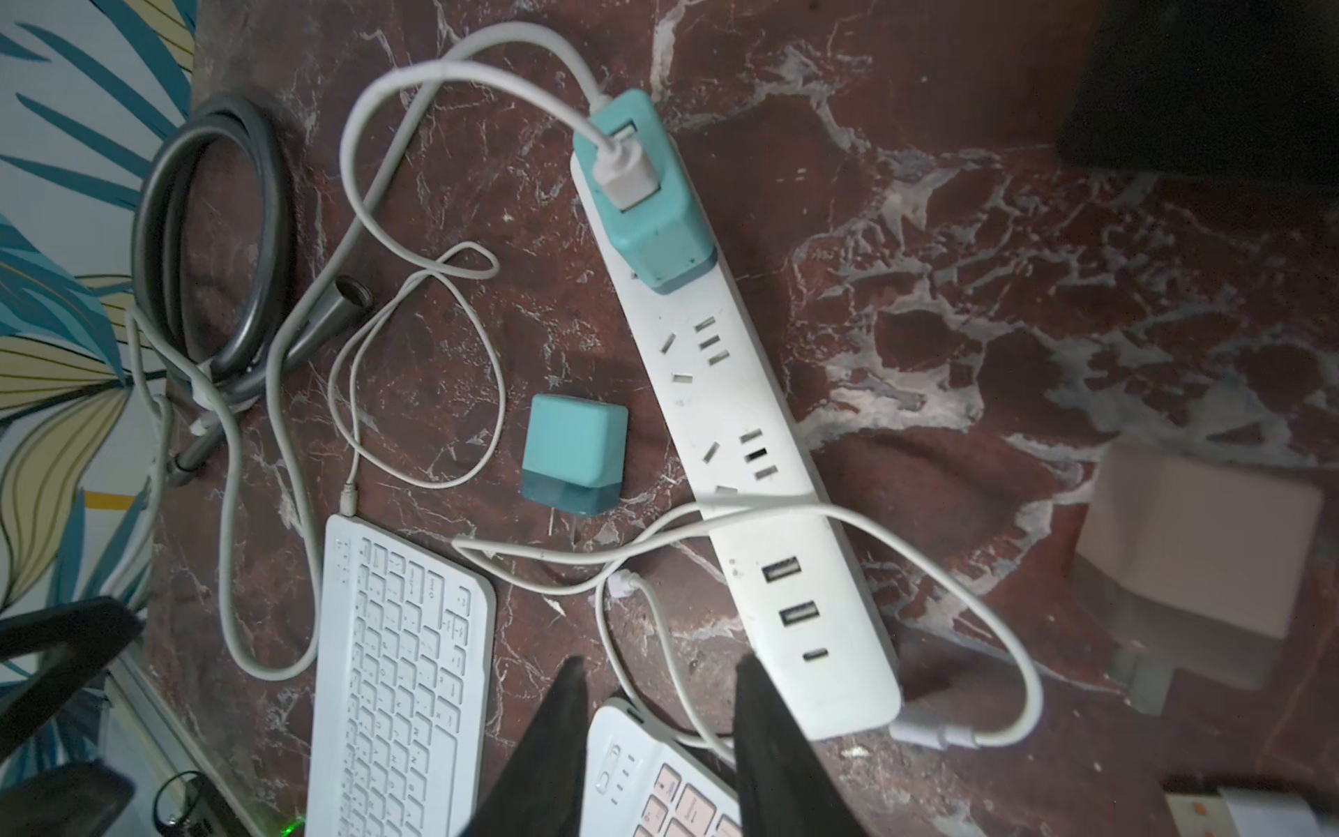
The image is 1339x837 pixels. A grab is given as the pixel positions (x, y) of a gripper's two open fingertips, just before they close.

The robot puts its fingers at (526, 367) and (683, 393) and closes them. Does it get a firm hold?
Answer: No

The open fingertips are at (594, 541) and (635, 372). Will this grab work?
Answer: Yes

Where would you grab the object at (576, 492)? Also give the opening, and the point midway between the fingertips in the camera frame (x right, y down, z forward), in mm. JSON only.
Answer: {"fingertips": [[575, 522], [587, 372]], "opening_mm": 67, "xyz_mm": [-36, 16, 221]}

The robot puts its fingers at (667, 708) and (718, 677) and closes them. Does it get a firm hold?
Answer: Yes

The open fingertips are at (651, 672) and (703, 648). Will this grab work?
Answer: Yes

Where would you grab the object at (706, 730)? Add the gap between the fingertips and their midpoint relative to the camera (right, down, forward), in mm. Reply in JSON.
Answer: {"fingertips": [[670, 707], [716, 683]], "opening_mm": 26, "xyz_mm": [15, 114, 204]}

